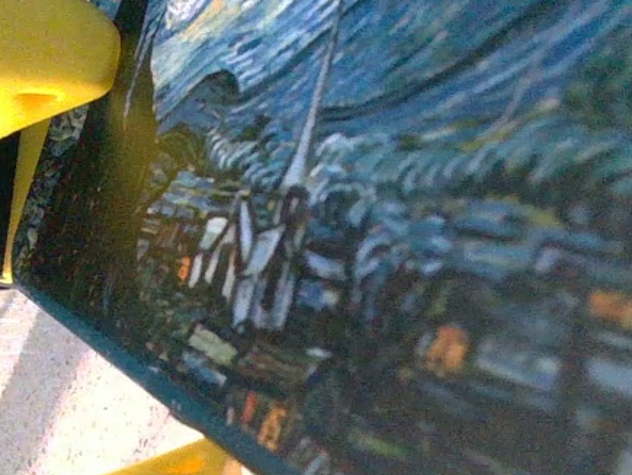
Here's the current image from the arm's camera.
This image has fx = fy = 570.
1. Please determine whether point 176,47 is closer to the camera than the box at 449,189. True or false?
False
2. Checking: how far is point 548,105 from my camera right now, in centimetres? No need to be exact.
3 cm
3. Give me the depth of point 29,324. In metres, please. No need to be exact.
0.35 m
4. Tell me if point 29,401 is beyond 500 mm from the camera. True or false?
False
